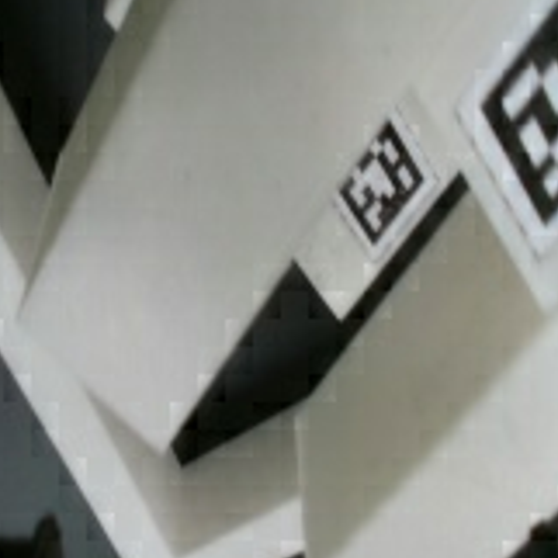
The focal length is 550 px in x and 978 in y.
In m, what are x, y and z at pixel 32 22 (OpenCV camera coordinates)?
(-0.080, -0.047, 0.177)

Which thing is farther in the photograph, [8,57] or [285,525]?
[285,525]

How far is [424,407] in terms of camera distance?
11.6 centimetres

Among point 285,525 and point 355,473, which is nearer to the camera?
point 355,473

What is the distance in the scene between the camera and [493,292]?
0.11 m

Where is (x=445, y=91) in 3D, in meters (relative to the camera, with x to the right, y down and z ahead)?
(0.025, -0.016, 0.083)

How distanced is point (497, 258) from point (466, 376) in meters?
0.01

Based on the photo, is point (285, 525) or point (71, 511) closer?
point (285, 525)

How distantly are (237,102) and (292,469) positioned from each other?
16.9 centimetres

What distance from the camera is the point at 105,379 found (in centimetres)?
9.9

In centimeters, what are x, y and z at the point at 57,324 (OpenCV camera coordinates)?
(-3.8, 0.4, 9.4)

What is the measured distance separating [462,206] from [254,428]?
148 mm

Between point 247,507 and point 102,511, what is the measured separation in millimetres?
62

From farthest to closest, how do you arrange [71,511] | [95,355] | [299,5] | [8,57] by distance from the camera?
[71,511] → [8,57] → [95,355] → [299,5]

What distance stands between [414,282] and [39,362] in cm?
13.4

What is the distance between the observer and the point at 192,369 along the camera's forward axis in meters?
0.10

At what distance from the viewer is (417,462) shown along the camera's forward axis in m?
0.11

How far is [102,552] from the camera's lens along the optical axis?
284 millimetres

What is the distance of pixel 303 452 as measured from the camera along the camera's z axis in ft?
0.47

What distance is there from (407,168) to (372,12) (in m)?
0.10

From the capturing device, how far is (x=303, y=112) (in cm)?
8.1

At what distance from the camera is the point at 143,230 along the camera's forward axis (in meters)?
0.09

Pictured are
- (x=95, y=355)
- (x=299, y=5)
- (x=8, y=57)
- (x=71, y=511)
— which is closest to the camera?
(x=299, y=5)
